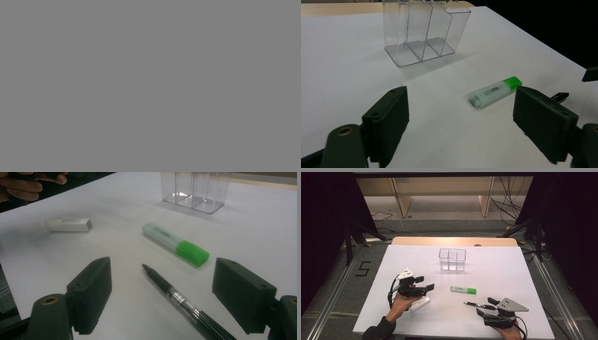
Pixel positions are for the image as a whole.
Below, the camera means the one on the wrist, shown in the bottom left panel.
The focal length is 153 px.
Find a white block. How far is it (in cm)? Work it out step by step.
Position in the image: (68, 225)
Edge pixels: (45, 225), (91, 225)
Span in the image = 91 − 45 = 46 px
Real span ≈ 9.4 cm
Depth = focal length × real span / span in the image = 153 × 9.4 / 46 = 31.3 cm
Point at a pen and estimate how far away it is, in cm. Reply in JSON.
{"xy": [175, 294], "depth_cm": 16.2}
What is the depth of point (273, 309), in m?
0.063
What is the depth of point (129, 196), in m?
0.401
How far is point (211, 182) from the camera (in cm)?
25.5
